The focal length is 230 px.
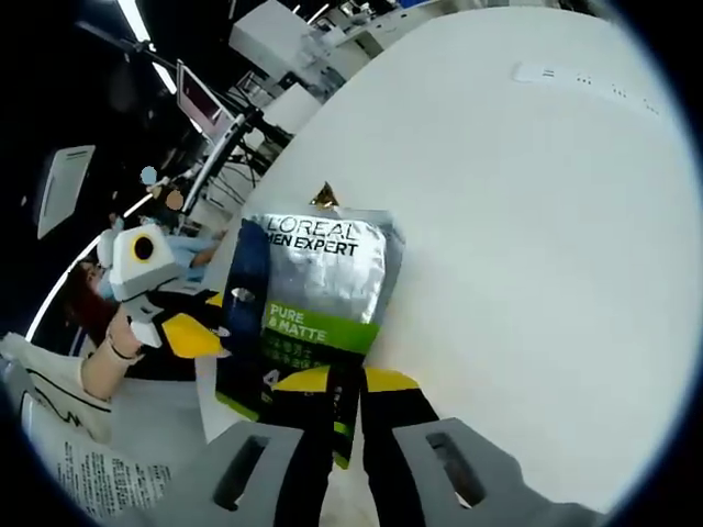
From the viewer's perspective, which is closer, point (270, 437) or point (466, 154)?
point (270, 437)

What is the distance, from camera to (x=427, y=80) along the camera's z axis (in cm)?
21.9

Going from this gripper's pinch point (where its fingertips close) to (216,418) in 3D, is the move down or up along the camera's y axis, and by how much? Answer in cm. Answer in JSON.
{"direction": "down", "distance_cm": 14.2}

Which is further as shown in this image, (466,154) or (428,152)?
(428,152)

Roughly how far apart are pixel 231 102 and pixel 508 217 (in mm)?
612

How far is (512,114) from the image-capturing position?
12.0 cm

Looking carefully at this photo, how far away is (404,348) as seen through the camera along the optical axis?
0.12m

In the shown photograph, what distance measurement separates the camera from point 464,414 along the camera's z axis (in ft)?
0.26

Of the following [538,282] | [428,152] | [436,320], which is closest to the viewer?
[538,282]

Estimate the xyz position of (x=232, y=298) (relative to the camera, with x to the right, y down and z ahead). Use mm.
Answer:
(-71, 21, 131)

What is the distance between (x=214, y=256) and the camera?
48.0 centimetres

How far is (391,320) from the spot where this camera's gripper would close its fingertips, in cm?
2.8

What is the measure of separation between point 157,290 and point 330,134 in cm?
31.8

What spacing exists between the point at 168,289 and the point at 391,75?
1.487ft

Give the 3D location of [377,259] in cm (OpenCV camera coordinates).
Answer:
(1.5, -0.3, 11.9)

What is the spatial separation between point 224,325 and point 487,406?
151 millimetres

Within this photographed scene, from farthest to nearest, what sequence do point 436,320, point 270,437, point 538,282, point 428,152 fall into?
point 428,152 > point 436,320 > point 538,282 > point 270,437

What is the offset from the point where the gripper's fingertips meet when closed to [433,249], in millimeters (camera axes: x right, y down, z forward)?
(39, -64, 2)

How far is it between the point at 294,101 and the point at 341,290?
1975mm

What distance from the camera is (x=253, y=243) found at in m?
0.14

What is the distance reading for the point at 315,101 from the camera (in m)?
1.57

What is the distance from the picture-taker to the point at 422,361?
0.11m

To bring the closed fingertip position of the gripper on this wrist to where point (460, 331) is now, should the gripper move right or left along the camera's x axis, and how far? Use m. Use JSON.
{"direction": "right", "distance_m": 0.044}

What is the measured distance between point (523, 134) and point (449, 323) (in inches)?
5.60

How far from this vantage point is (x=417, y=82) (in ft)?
0.76

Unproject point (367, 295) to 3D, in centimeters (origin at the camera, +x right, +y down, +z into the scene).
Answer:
(1.1, 1.6, 12.1)

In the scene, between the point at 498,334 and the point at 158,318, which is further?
the point at 158,318
